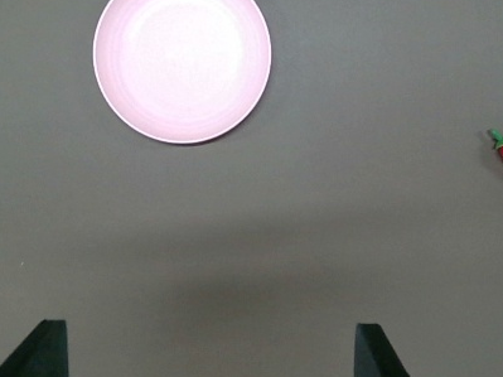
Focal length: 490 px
[INFO] pre-approach fingertip alignment for the pink plate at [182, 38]: Left by 0.061m and up by 0.152m.
[INFO] the pink plate camera depth: 0.559m.
